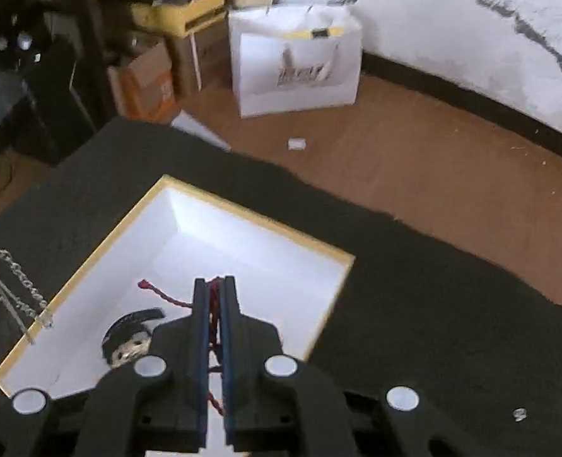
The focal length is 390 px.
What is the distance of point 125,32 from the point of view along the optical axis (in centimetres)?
122.6

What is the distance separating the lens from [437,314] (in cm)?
47.3

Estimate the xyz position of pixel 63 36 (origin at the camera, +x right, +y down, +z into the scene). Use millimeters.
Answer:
(-650, -588, 941)

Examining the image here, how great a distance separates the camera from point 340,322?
1.524ft

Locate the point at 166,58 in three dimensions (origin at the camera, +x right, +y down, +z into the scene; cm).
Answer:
(-38.1, -58.6, 120.1)

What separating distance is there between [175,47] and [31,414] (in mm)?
1401

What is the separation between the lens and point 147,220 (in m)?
0.44

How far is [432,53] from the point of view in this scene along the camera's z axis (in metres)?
1.37

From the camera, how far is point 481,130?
140.2 cm

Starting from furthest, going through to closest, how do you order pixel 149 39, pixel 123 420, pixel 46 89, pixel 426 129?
1. pixel 426 129
2. pixel 149 39
3. pixel 46 89
4. pixel 123 420

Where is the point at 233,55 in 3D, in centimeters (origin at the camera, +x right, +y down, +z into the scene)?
(-15.2, -60.5, 125.4)

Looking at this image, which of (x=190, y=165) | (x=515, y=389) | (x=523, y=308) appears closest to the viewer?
(x=515, y=389)

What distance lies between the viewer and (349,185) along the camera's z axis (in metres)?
1.21

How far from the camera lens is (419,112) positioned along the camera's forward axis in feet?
4.72

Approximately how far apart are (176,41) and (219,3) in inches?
8.50

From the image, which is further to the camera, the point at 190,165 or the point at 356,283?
the point at 190,165

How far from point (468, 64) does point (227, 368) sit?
1604 mm

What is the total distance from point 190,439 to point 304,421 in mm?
23

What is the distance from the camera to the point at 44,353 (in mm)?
346

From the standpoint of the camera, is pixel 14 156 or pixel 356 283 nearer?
pixel 356 283

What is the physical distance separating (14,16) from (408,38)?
1.41 metres

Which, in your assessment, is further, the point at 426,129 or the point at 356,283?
the point at 426,129

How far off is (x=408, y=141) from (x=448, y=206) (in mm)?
298
